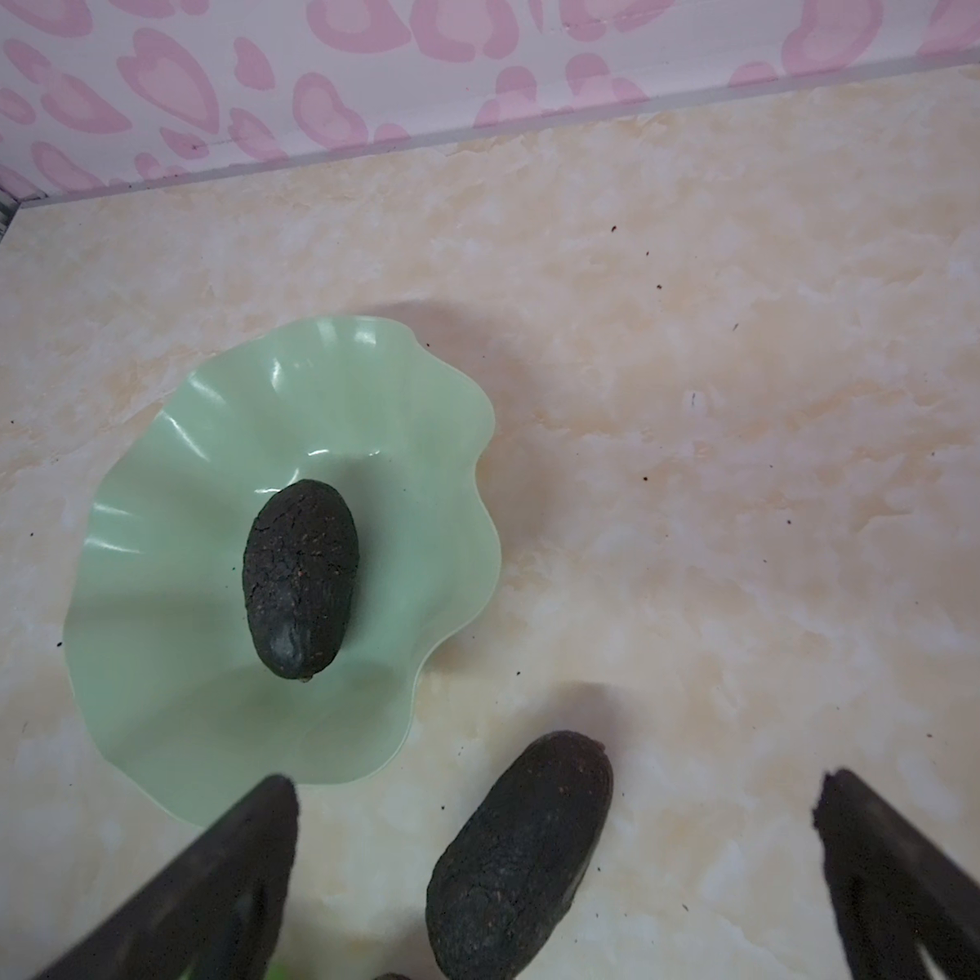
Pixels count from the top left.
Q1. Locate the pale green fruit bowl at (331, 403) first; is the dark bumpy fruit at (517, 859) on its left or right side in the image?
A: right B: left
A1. A

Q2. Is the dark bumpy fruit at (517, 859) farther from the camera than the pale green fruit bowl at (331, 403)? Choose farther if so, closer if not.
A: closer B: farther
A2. A

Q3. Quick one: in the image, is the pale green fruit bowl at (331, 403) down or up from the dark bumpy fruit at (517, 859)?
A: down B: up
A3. B

